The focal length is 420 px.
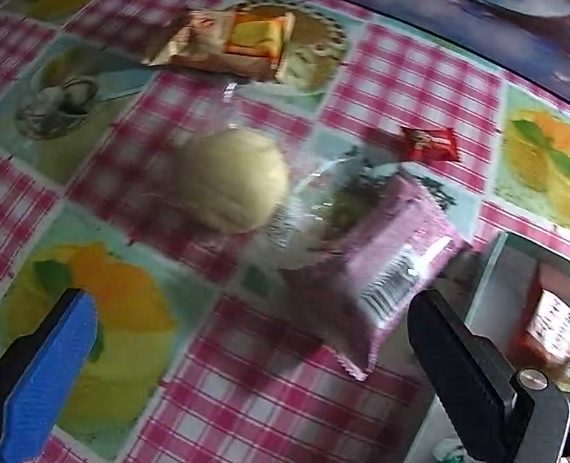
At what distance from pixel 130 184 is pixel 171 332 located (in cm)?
9.9

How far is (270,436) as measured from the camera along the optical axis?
0.20m

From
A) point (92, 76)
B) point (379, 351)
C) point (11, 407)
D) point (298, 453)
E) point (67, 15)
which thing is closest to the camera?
point (11, 407)

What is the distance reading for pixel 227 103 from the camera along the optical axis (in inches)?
10.90

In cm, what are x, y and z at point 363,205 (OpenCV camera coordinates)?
(4.8, -1.5, 25.1)

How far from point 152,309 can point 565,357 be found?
23.6 cm

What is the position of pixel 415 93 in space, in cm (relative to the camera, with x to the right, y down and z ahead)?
(9.9, -10.0, 28.8)

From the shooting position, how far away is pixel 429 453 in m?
0.19

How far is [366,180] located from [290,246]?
76mm

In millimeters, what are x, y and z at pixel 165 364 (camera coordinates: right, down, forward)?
(-63, 73, 210)

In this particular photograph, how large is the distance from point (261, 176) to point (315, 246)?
4.6 centimetres

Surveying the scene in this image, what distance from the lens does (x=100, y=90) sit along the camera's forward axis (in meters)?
0.28

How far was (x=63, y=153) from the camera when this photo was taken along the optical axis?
25.6 centimetres

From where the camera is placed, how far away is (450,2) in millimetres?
288

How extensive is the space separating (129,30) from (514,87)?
33.5cm

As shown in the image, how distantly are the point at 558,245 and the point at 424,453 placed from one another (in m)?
0.16

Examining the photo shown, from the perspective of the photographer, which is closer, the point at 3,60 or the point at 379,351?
the point at 379,351

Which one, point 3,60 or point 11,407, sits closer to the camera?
point 11,407

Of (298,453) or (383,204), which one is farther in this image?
(383,204)

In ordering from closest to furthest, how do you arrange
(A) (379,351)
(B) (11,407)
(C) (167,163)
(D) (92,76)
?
(B) (11,407), (A) (379,351), (C) (167,163), (D) (92,76)

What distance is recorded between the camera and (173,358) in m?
0.21

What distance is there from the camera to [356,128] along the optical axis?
272 mm

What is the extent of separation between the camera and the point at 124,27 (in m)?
0.31
